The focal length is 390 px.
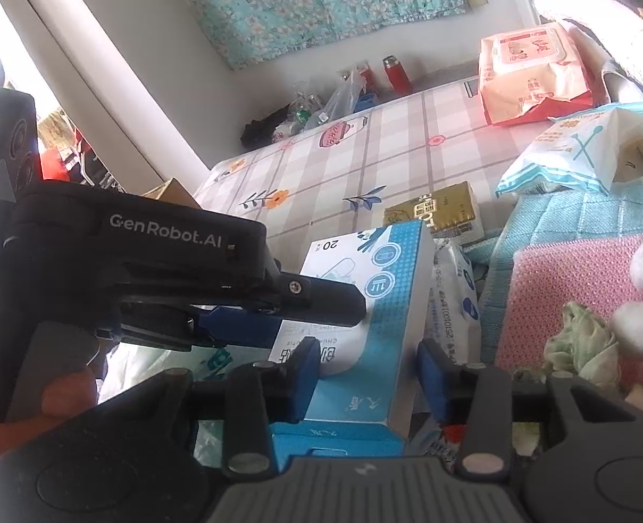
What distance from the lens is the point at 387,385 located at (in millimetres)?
123

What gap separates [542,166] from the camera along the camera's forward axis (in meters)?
0.243

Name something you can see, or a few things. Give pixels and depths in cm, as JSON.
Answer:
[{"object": "green rag", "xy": [584, 339], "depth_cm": 11.9}, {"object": "cloth", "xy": [600, 217], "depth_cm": 20.3}]

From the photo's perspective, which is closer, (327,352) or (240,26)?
(327,352)

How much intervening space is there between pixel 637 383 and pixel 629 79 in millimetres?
314

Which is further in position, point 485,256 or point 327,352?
point 485,256

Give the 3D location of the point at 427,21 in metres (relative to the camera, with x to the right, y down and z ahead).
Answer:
(0.453, -1.082, 1.520)

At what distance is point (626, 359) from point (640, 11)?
0.329 metres

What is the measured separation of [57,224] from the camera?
0.292ft

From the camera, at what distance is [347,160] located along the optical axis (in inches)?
19.21

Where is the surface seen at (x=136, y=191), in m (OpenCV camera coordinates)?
(-0.871, -0.317, 1.715)

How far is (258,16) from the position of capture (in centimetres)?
163.2

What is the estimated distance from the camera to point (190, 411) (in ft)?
0.275

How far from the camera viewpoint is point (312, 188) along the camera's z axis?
486 millimetres

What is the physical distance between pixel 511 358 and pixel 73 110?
1860 mm

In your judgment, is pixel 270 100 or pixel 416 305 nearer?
pixel 416 305

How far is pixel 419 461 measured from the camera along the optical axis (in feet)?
0.189
